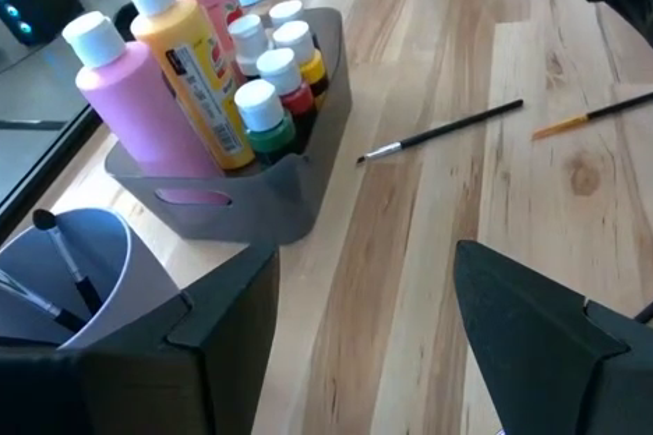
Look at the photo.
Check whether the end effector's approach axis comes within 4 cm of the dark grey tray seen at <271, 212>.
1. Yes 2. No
2
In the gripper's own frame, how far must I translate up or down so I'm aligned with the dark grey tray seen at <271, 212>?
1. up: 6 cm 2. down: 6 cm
2
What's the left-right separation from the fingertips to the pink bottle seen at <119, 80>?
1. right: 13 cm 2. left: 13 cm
2
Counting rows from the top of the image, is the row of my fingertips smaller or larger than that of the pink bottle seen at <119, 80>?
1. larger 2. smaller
1
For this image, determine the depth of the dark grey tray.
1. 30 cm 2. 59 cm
1
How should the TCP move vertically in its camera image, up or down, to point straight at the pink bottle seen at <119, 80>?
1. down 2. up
2
